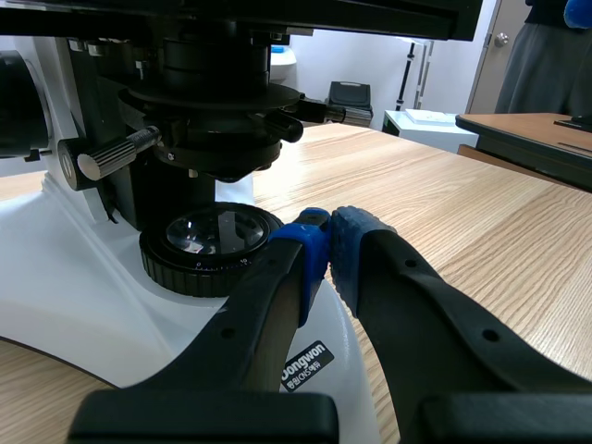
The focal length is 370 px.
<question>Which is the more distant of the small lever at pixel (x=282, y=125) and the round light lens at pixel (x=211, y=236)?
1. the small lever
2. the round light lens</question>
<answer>2. the round light lens</answer>
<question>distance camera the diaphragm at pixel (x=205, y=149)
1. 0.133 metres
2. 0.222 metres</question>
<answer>1. 0.133 metres</answer>
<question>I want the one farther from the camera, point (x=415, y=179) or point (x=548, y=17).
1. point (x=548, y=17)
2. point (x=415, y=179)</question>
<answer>1. point (x=548, y=17)</answer>
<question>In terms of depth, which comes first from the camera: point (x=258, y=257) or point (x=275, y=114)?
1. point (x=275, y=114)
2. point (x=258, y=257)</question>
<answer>2. point (x=258, y=257)</answer>
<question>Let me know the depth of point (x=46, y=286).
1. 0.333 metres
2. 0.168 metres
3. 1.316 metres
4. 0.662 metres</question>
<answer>2. 0.168 metres</answer>
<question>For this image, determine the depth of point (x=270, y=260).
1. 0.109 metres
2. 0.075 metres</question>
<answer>1. 0.109 metres</answer>
